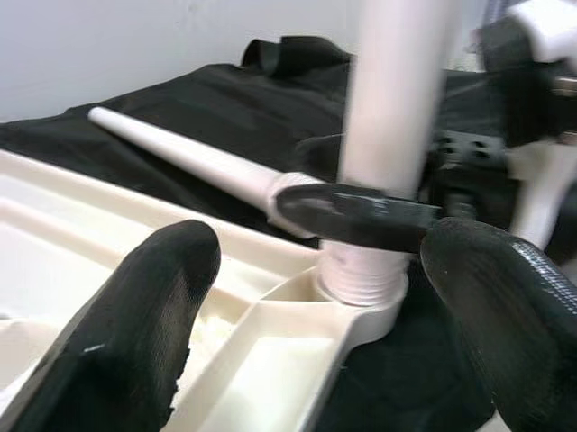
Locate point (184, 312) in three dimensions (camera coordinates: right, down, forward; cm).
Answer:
(-2.2, 2.0, 7.5)

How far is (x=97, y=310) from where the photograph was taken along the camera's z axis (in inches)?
2.37

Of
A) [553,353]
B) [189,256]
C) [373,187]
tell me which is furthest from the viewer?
[373,187]

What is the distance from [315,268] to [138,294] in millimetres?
134

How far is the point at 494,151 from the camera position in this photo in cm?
16.7

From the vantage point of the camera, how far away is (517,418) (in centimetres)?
6.5

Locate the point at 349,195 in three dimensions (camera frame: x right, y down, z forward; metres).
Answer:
(0.021, -0.007, 0.137)

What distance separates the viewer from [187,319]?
77 millimetres

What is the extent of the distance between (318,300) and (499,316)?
125 millimetres

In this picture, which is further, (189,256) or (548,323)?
(189,256)

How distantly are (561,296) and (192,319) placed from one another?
0.235ft

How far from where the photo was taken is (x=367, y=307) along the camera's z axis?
17.6cm

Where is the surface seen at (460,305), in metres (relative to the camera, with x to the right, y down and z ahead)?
(0.038, 0.021, 0.083)

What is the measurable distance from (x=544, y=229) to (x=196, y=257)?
14.2 centimetres

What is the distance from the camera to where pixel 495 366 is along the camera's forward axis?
71mm

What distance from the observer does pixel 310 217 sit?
145 mm

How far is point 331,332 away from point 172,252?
0.395ft

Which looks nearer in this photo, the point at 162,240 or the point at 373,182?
the point at 162,240

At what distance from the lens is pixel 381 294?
176 mm

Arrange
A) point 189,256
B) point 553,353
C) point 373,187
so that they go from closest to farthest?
point 553,353, point 189,256, point 373,187

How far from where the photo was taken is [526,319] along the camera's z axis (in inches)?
2.41

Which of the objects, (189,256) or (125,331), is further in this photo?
(189,256)

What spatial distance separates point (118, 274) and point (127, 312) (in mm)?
11
